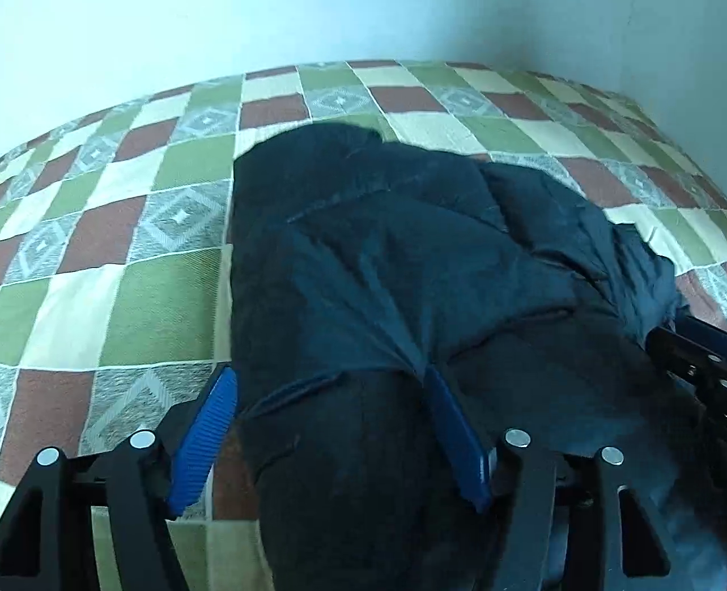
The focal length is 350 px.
Q1. What's the depth to point (115, 46) in mm?
A1. 452 mm

Q2. What distance is the jacket seen at (388, 268) from the camera at in mm?
A2. 136 mm

Q3. Is point (249, 138) further away from the camera than the bed seen at (47, 268)? (yes/no)
A3. yes

Q4. Work out how far the jacket seen at (388, 268) is from the bed seen at (47, 268). [mm]
A4. 359 mm

